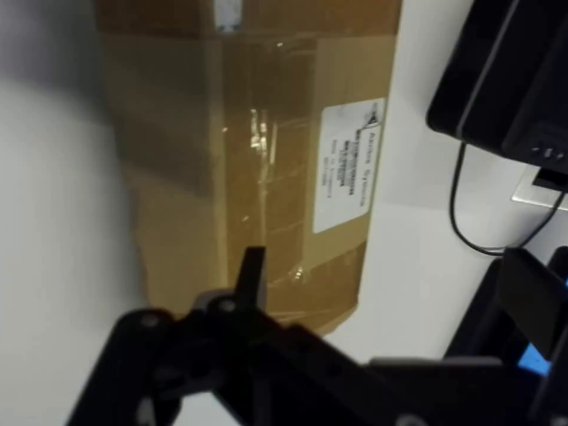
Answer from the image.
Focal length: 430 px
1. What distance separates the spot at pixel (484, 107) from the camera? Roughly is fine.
Depth: 31 cm.
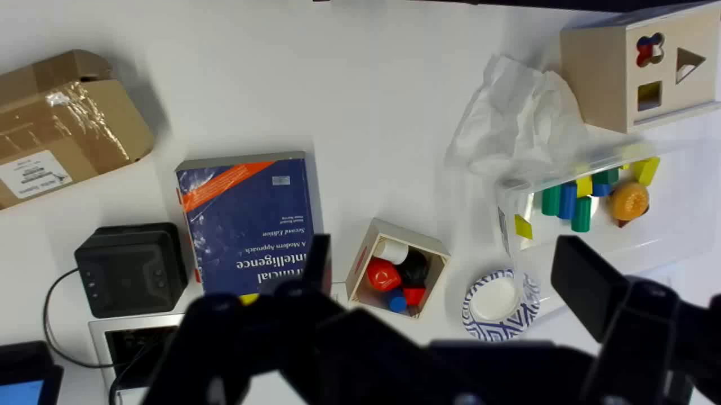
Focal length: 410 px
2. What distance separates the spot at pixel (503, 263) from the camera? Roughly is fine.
Depth: 78 cm.
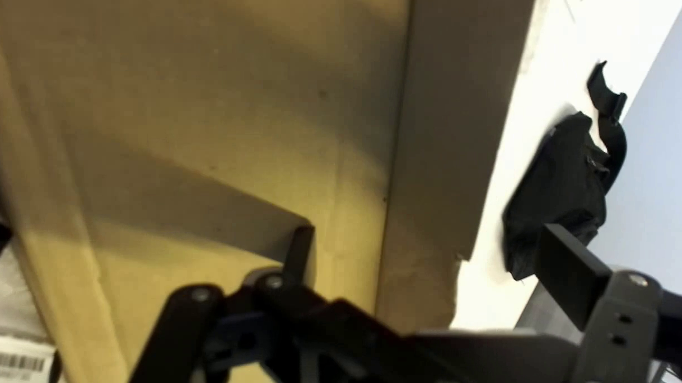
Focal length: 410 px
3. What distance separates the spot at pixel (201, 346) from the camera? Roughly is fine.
Depth: 9 cm.
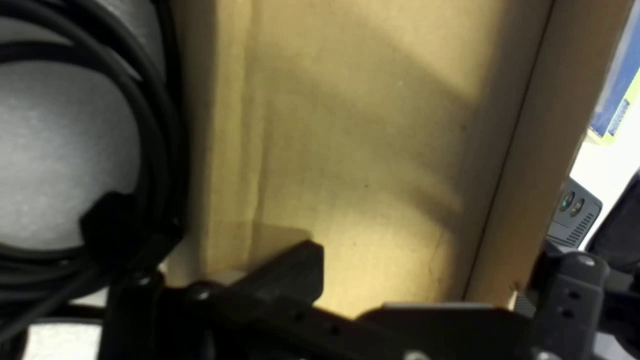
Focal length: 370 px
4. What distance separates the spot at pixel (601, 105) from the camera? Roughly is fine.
Depth: 25 cm.
